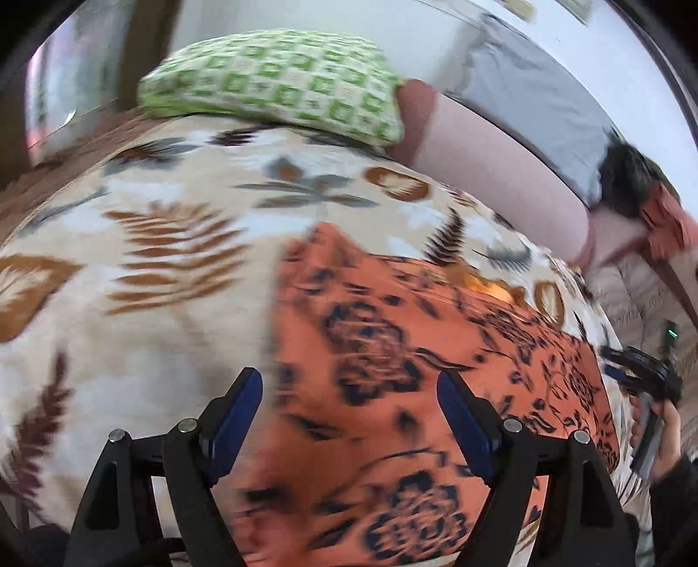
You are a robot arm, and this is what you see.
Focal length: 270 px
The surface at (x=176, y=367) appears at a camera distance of 0.14 m.
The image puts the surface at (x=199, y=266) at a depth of 0.20 m.
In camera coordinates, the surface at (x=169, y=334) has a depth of 0.15 m.
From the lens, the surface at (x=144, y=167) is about 0.26 m away.
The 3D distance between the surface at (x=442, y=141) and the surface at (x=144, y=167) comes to 0.60 m.
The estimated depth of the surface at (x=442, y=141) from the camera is 0.52 m.
